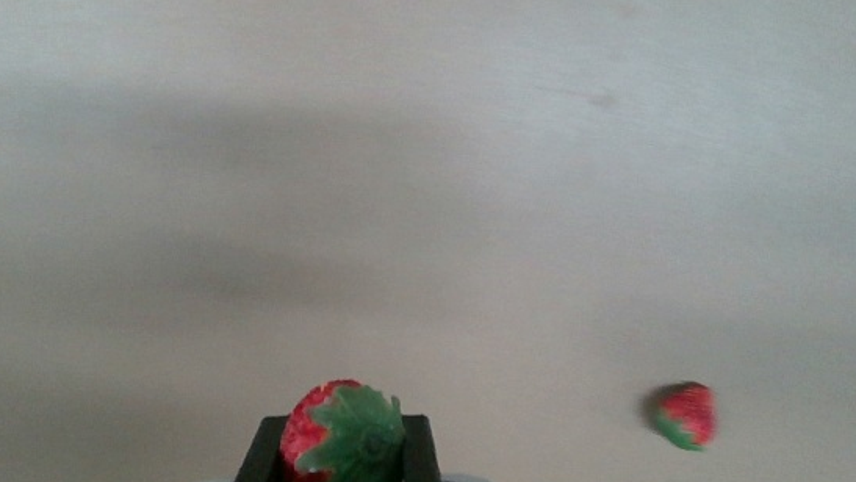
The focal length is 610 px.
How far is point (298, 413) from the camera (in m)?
0.144
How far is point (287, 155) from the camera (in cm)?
34.4
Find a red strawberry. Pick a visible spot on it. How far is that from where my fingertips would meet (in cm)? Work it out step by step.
Where the fingertips would meet: at (345, 446), depth ≈ 16.4 cm
Red strawberry: at (343, 453), depth ≈ 13.5 cm
Forward = object depth − fingertip depth = 13.5 − 16.4 = -2.9 cm
Right of the fingertips ≈ 0.1 cm
Down from the fingertips ≈ -0.9 cm
Straight-line distance = √(forward² + right² + down²) = √((-2.9)² + 0.1² + (-0.9)²) = 3.0 cm
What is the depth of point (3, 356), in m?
0.383
